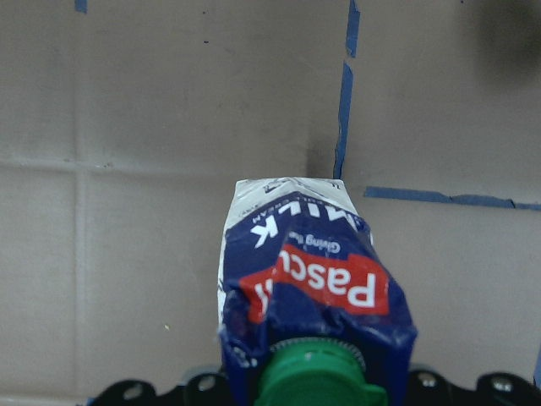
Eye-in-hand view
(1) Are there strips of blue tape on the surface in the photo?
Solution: Yes, there are.
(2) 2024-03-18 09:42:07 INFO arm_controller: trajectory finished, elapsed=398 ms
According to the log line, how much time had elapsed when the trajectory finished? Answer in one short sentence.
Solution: The elapsed time was 398 ms.
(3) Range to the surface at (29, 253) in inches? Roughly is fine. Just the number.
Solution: 15
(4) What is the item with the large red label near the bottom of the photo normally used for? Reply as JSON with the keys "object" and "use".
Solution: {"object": "milk carton", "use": "holding and pouring milk"}
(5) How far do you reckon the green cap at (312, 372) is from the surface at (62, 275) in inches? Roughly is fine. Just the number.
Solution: 14
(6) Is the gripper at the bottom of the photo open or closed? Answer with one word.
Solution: Open
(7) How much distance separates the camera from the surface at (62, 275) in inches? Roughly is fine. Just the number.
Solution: 15
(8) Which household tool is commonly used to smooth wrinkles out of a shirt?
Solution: A clothes iron
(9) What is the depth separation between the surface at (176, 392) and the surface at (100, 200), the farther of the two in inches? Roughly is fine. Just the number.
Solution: 10
